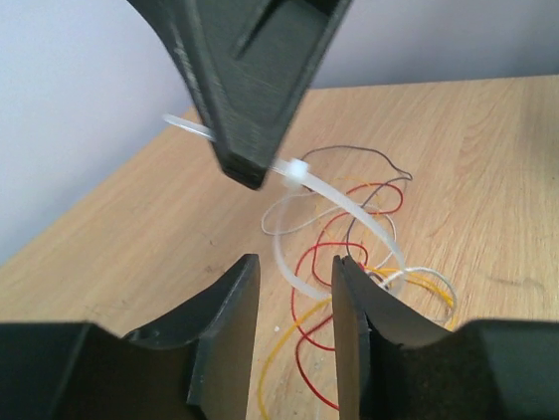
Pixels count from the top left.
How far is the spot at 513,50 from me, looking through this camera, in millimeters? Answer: 618 millimeters
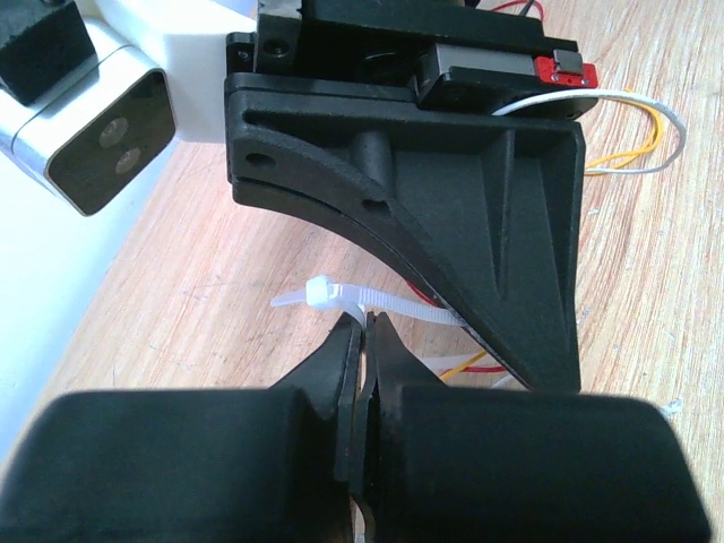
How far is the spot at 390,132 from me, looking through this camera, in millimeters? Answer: 119 millimeters
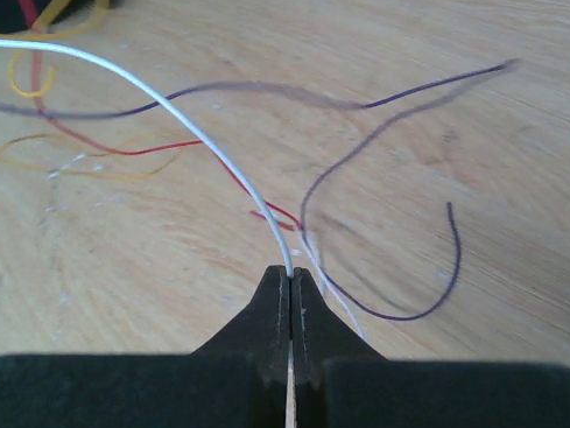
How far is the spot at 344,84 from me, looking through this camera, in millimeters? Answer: 334 millimeters
